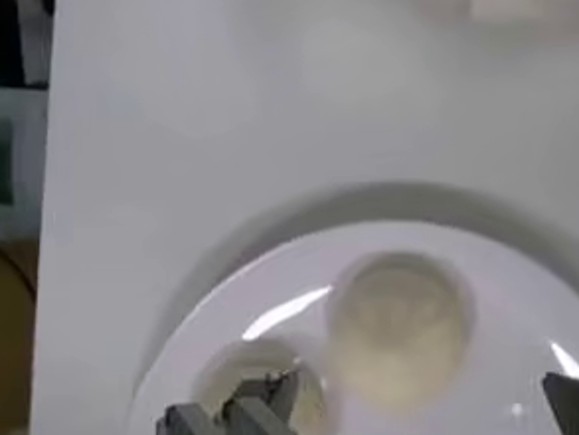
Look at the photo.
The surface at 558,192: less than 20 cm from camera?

no

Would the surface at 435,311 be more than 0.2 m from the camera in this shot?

yes

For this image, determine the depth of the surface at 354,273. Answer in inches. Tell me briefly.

From where the picture was taken, the surface at 354,273 is about 15 in away.

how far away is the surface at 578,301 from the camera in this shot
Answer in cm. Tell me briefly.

The estimated depth of the surface at 578,301 from the camera is 35 cm.

